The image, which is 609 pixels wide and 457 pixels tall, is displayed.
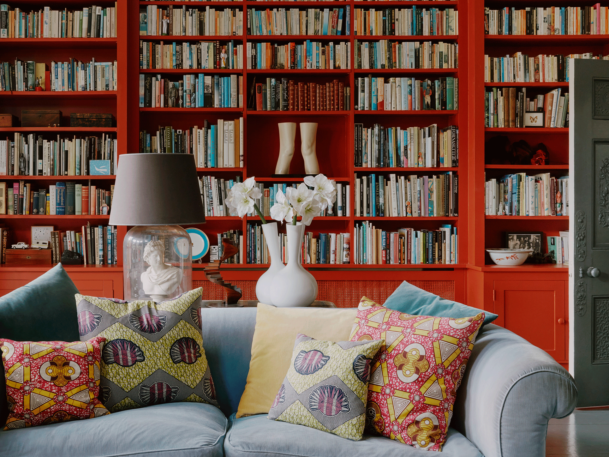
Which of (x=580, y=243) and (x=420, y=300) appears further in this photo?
(x=580, y=243)

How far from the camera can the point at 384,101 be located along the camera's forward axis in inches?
182

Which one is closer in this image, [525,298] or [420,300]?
[420,300]

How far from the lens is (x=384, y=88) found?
15.1 feet

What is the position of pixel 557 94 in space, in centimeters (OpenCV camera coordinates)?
(173, -92, 463)

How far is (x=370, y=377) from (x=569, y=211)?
243 centimetres

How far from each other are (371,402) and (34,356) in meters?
1.10

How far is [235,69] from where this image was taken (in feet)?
14.7

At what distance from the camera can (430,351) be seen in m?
2.03

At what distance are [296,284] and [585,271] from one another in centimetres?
213

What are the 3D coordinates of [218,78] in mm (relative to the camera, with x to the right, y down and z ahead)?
(-614, -1069, 4492)

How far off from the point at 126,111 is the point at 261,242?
4.33ft

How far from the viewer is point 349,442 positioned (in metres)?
1.95

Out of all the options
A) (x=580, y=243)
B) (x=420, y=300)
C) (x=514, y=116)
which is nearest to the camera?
(x=420, y=300)

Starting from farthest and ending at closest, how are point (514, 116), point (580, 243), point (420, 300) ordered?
point (514, 116) > point (580, 243) > point (420, 300)

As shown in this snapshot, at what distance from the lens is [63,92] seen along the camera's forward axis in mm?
4323

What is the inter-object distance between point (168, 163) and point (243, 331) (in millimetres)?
748

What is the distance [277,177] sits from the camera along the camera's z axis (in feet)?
15.0

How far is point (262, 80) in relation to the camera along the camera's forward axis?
4.64 m

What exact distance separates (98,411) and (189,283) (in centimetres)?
82

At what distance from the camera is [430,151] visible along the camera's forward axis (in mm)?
4667

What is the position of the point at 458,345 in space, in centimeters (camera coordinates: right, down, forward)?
(47, 36, 204)

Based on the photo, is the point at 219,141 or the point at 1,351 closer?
the point at 1,351
